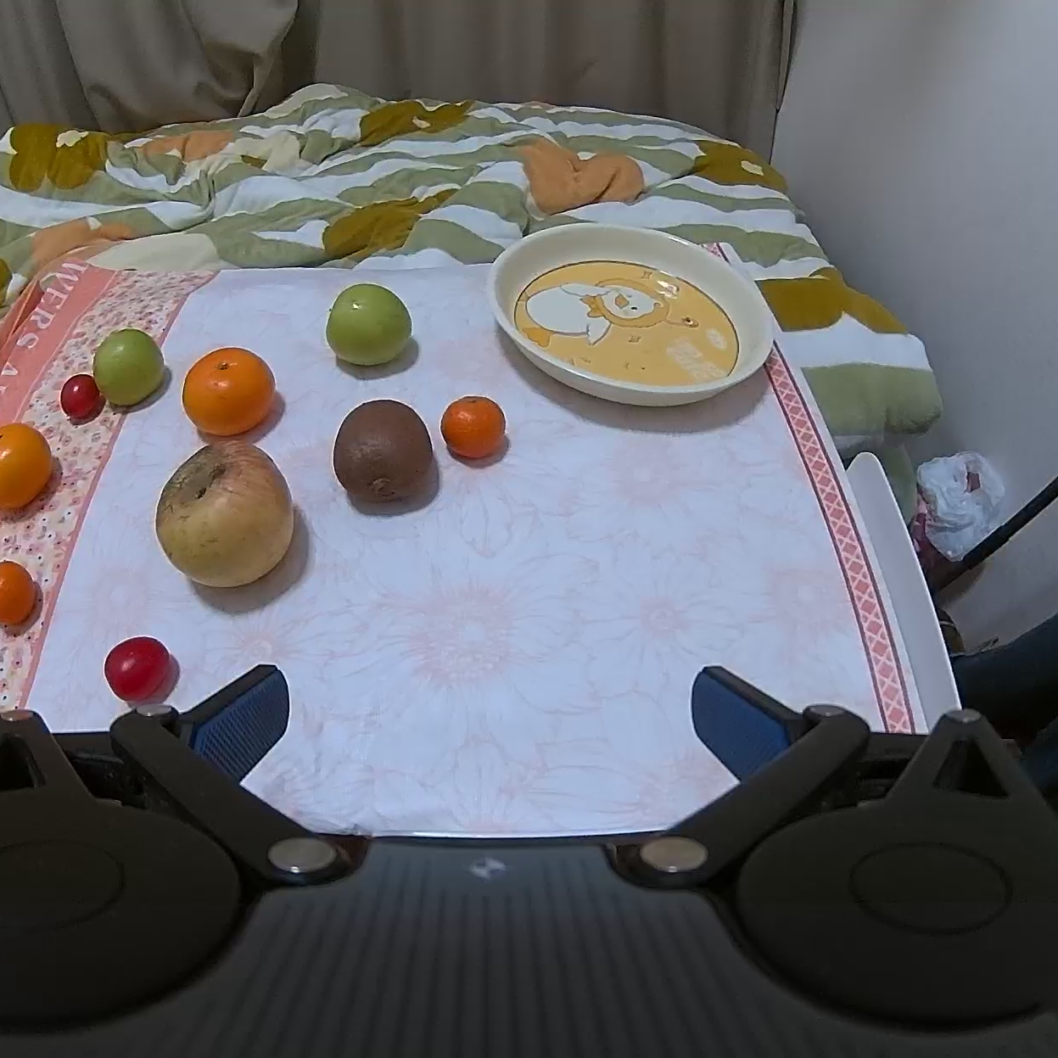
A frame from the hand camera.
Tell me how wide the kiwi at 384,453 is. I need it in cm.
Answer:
5.3
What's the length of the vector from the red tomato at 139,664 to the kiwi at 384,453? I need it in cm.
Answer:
16.5
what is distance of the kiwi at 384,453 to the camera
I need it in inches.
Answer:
12.8
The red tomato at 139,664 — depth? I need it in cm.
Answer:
26.8
